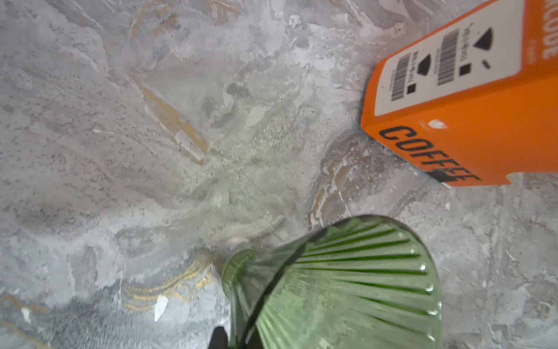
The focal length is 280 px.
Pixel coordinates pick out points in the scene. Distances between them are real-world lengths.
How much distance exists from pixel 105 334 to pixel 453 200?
10.88 inches

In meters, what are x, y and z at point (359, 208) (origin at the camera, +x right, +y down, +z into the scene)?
(0.056, 0.024, 0.218)

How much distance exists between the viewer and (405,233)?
111 mm

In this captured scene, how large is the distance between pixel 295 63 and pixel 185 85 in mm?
74

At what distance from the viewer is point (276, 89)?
0.601 feet

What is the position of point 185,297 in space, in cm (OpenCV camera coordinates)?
(-5.4, 6.6, 15.6)

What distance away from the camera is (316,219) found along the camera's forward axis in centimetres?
19.9

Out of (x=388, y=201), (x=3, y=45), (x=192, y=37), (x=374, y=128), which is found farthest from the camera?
(x=388, y=201)

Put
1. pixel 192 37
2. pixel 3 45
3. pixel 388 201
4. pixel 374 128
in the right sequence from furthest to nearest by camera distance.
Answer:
pixel 388 201, pixel 374 128, pixel 192 37, pixel 3 45

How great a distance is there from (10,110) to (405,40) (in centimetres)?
26.0

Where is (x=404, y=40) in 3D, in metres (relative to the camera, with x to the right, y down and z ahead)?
(0.093, -0.096, 0.237)

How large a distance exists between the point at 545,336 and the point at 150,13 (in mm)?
466

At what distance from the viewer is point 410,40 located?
241 mm

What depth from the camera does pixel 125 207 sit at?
139mm

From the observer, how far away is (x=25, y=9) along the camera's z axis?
0.384ft

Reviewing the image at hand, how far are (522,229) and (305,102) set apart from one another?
0.271 m

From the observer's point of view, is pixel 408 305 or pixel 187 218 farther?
pixel 187 218

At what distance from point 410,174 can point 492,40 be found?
107mm

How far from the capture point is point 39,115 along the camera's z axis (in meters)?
0.120

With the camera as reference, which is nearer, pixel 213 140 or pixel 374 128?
pixel 213 140

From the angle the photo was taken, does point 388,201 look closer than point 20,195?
No

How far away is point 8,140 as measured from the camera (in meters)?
0.114

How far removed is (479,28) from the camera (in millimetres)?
161
